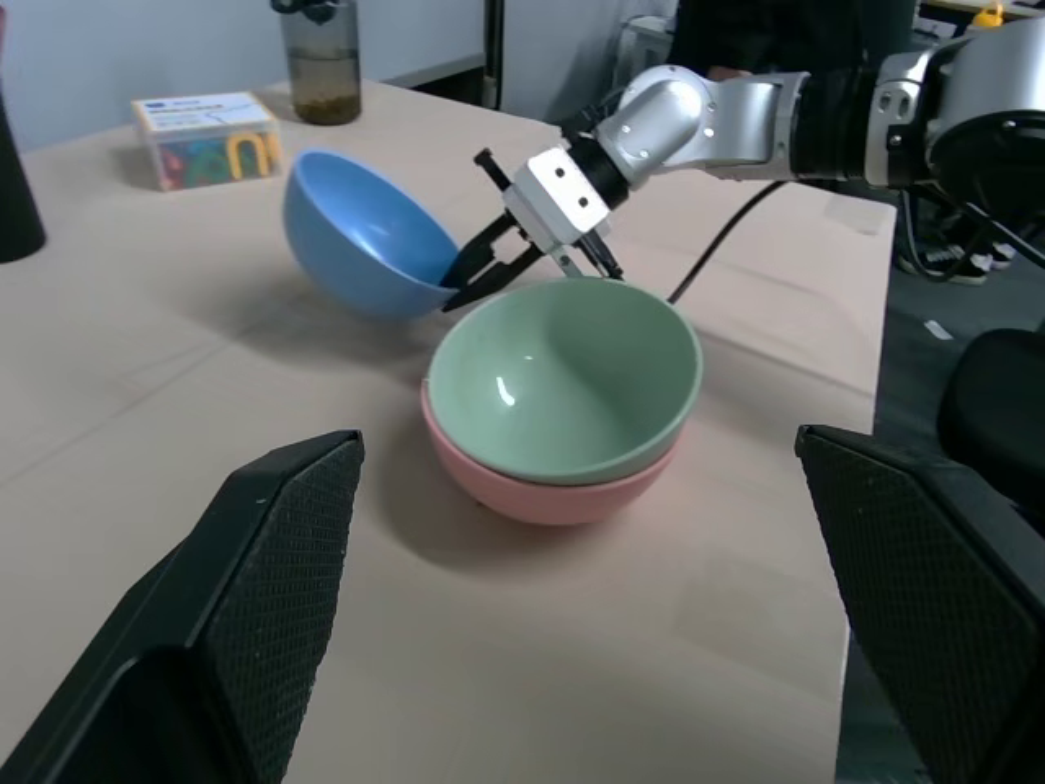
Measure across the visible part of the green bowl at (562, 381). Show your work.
Actual size ≈ 12.6 cm
Edges: (428, 381), (699, 381)
Size in pixels = 699 − 428 = 271 px
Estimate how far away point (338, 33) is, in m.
0.69
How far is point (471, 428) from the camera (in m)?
0.33
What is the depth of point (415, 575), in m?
0.29
